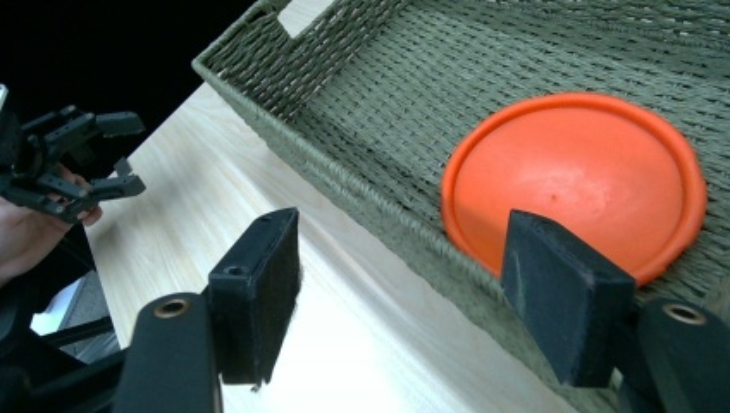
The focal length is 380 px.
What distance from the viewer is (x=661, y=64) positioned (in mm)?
271

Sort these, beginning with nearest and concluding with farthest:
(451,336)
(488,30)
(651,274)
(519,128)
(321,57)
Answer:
1. (651,274)
2. (451,336)
3. (519,128)
4. (488,30)
5. (321,57)

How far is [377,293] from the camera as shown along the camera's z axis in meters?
0.28

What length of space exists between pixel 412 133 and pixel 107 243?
40.6cm

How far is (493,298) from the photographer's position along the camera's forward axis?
13.7 centimetres

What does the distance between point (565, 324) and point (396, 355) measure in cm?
19.7

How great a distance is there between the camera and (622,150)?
9.35 inches

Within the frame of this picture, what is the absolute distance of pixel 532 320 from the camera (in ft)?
0.28

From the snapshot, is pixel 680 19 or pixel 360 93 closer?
pixel 680 19

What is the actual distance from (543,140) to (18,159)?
0.46 m

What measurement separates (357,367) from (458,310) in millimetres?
81

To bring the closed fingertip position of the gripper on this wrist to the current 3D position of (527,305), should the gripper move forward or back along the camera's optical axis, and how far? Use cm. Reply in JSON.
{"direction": "back", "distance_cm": 2.4}

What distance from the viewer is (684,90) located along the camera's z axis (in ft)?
0.84

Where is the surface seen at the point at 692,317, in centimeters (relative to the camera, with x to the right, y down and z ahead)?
(5.7, 1.9, 6.4)

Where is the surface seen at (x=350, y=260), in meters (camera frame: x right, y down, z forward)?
(-0.011, 0.044, 0.305)

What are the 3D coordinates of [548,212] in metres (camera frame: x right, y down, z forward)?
(0.119, 0.004, 0.241)

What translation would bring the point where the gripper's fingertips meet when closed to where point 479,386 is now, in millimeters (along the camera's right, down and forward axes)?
(61, 102, 113)

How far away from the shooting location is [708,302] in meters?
0.20

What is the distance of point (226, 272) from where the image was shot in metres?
0.07

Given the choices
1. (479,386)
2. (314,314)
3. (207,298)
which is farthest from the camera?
(314,314)

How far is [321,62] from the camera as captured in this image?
15.81 inches

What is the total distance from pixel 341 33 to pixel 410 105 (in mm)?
120

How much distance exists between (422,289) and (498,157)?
11.0cm

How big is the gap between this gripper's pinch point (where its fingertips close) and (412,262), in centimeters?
13.9

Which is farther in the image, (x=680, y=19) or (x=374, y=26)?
(x=374, y=26)

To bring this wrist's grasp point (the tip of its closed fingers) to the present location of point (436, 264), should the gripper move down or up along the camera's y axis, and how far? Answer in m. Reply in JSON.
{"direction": "down", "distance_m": 0.021}

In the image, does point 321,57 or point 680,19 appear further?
point 321,57
